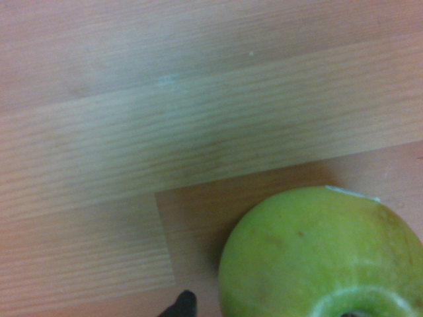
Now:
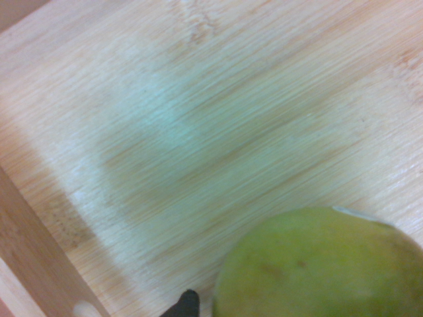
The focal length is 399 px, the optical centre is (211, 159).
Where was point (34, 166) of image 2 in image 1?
out of view
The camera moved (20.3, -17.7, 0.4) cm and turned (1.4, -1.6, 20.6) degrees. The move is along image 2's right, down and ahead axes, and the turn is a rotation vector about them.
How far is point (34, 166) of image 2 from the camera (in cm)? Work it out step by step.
Match in image 1: out of view, so can't triangulate
Estimated depth ≈ 11.8 cm
